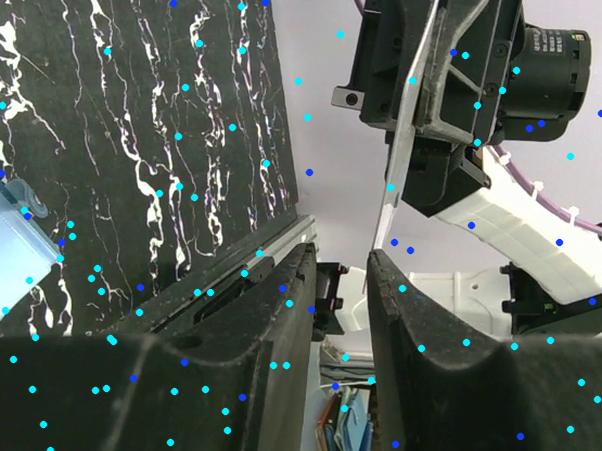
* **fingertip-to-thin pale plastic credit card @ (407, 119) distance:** 0.077 metres.
